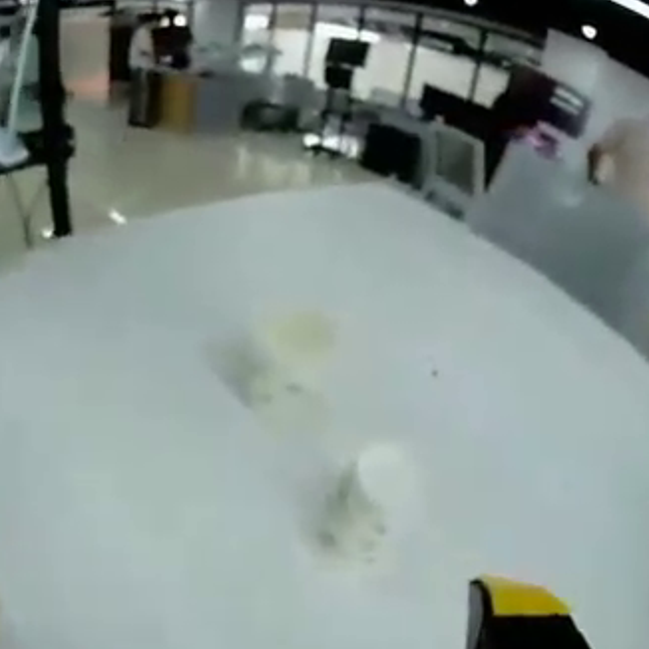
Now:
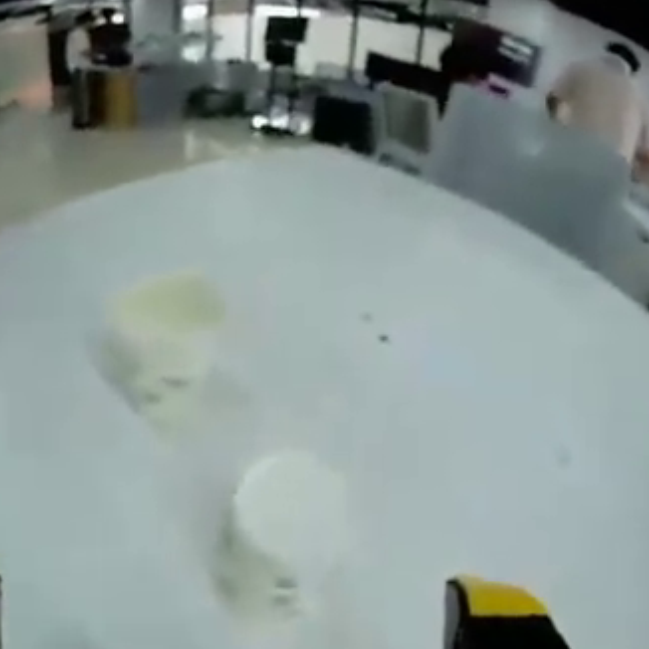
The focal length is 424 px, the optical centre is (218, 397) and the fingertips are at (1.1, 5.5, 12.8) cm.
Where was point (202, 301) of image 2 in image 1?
[319, 330]
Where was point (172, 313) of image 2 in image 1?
[298, 337]
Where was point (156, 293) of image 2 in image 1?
[287, 318]
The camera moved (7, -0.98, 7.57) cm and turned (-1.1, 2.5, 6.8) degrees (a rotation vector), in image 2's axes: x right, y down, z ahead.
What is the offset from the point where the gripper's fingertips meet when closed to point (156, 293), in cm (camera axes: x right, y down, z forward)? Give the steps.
Same point in image 1: (287, 318)
Lens distortion: small
With the camera's turn undone = (287, 318) rotated by (1.1, -2.5, -6.8) degrees = (258, 304)
Shift in x = 258 - 156 = 102 px
Pixels from centre = 258 - 218 = 40 px
Depth = (focal length * move right - pixels from centre * move ahead) / shift = (424 * 7 - 40 * 7.57) / 102 = (2968 - 302.8) / 102 = 2665.2 / 102 = 26.1 cm
Right of the camera: about -4.0 cm
Down from the camera: about -6.6 cm
Offset = (right, down, depth) - fingertips = (-4.0, -6.6, 26.1) - (1.1, 5.5, 12.8) = (-5.1, -12.1, 13.3) cm
Is that point where the fingertips would close? no
